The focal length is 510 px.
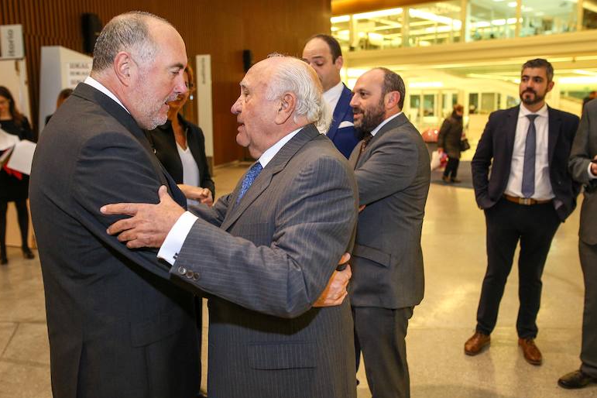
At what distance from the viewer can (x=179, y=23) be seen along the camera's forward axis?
1183cm

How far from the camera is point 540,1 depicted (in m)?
17.4

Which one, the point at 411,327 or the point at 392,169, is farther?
the point at 411,327

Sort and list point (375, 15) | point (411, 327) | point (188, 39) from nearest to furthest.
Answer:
point (411, 327) < point (188, 39) < point (375, 15)

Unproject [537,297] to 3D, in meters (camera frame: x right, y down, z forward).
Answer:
(1.63, 0.67, 3.41)

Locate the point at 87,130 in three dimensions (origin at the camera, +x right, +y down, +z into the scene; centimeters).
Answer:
(-49, -16, 120)

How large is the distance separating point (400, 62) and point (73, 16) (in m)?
14.2

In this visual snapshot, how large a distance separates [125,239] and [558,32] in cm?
1870

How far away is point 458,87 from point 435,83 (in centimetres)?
128

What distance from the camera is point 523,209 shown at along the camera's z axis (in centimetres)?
332

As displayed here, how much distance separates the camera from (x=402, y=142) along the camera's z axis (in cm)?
218

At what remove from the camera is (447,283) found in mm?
4787

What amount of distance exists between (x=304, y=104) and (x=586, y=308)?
2.50 metres

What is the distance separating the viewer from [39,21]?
7762 millimetres

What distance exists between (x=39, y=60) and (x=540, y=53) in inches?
616

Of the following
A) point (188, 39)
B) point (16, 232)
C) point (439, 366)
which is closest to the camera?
point (439, 366)

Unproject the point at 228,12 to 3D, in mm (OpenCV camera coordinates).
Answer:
(-1856, -4982, 13856)

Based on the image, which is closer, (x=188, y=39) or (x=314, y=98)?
(x=314, y=98)

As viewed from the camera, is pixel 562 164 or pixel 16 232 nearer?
pixel 562 164

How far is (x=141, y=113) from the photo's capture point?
4.61ft

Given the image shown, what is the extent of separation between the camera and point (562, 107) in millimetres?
20090

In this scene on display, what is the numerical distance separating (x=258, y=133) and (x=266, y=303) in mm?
528

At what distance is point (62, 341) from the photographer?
1377 millimetres
